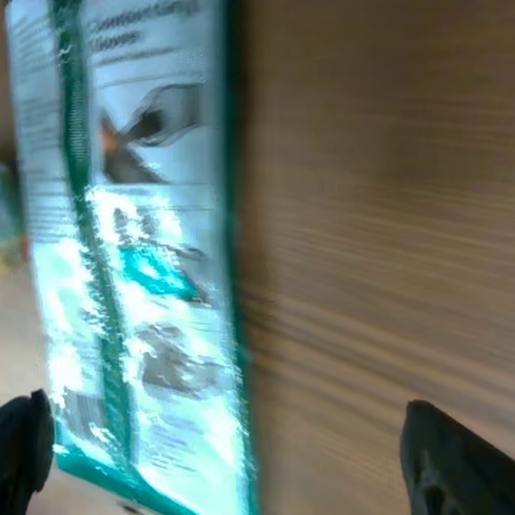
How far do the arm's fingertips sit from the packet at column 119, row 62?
6 inches
